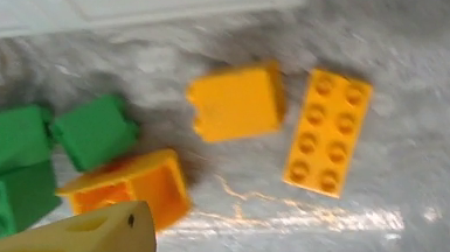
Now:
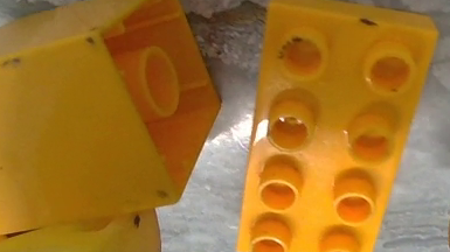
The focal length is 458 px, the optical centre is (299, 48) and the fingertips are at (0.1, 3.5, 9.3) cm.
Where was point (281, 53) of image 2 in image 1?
[314, 89]
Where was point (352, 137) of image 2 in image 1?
[338, 124]
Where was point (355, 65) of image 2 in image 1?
[341, 96]
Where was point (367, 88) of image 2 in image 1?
[346, 105]
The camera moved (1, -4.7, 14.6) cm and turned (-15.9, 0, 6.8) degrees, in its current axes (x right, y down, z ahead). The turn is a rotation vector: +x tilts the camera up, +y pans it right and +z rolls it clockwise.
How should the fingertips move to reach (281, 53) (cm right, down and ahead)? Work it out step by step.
In image 1: (314, 89)
Lens distortion: small
Without the rotation = (314, 89) rotated by (15.9, 0, -6.8) degrees = (311, -41)
Disparity in y = -41 - 53 = -94 px
Pixels from centre = -41 - 48 = -89 px
Depth = (focal length × move down - pixels from centre × move ahead) / disparity = (458 × (-4.7) - (-89) × 14.6) / (-94) = (-2152.6 - (-1299.4)) / (-94) = -853.2 / (-94) = 9.1 cm
Right of the camera = (x - centre x) × depth / focal length = (281 - 299) × 9.1 / 458 = -0.4 cm
Down from the camera = (y - centre y) × depth / focal length = (53 - 48) × 9.1 / 458 = 0.1 cm
Offset = (right, down, depth) - fingertips = (-0.4, 0.1, 9.1) - (0.1, 3.5, 9.3) = (-0.5, -3.4, -0.2) cm
Would the fingertips close on that exact spot? no
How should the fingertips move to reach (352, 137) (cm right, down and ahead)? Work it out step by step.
In image 1: (338, 124)
Lens distortion: small
Without the rotation = (338, 124) rotated by (15.9, 0, -6.8) degrees = (339, -9)
Disparity in y = -9 - 137 = -146 px
Pixels from centre = -9 - 48 = -57 px
Depth = (focal length × move down - pixels from centre × move ahead) / disparity = (458 × (-4.7) - (-57) × 14.6) / (-146) = (-2152.6 - (-832.2)) / (-146) = -1320.4 / (-146) = 9.0 cm
Right of the camera = (x - centre x) × depth / focal length = (352 - 299) × 9.0 / 458 = 1.0 cm
Down from the camera = (y - centre y) × depth / focal length = (137 - 48) × 9.0 / 458 = 1.7 cm
Offset = (right, down, depth) - fingertips = (1.0, 1.7, 9.0) - (0.1, 3.5, 9.3) = (0.9, -1.8, -0.3) cm
Would the fingertips close on that exact spot? maybe
